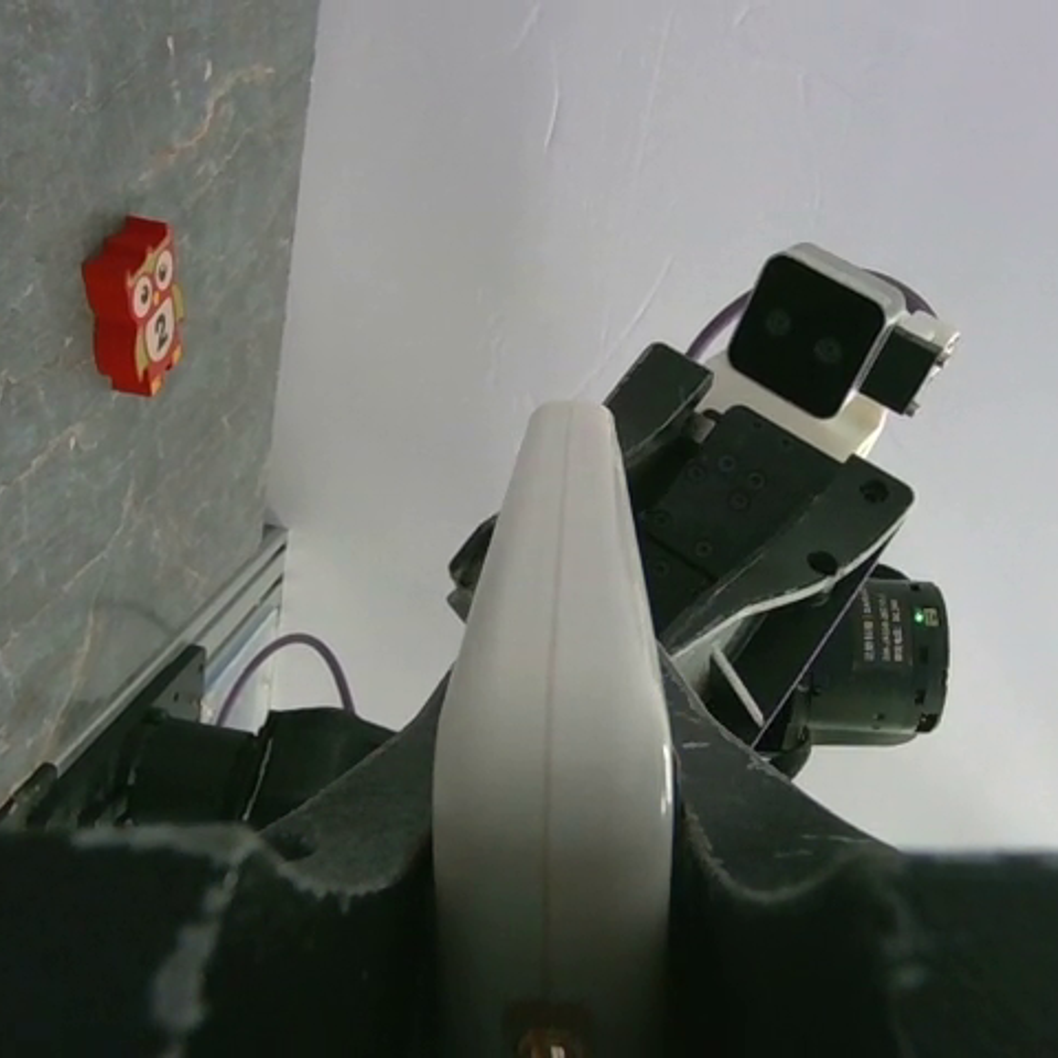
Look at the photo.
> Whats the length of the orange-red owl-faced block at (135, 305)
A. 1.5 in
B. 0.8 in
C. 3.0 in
C.
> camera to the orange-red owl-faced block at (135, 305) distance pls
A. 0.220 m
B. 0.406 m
B.
